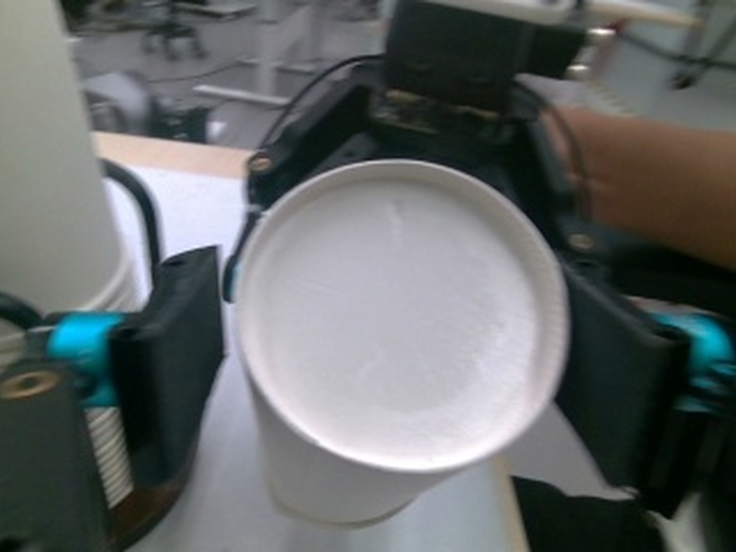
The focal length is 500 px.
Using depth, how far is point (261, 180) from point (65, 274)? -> approximately 6.5cm
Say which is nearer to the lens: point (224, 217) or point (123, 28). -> point (224, 217)
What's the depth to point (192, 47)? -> approximately 302.8cm
